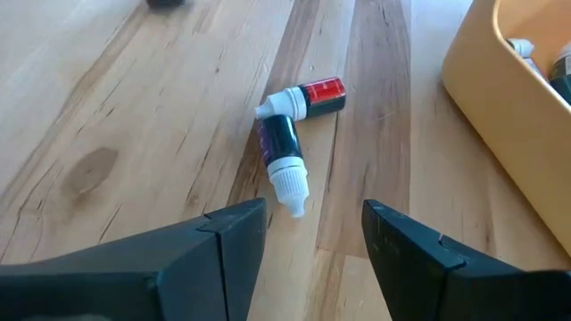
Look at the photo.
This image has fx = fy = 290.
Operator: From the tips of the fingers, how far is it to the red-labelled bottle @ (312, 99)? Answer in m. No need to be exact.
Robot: 0.07 m from the fingertips.
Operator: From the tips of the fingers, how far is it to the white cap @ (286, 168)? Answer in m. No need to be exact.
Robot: 0.03 m from the fingertips.
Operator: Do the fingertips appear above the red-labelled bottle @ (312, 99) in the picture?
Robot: No.
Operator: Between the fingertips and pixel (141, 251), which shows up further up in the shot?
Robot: The fingertips are further up in the shot.
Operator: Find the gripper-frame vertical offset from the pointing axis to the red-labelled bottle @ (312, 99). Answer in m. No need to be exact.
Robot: It's 0.03 m up in the gripper's frame.
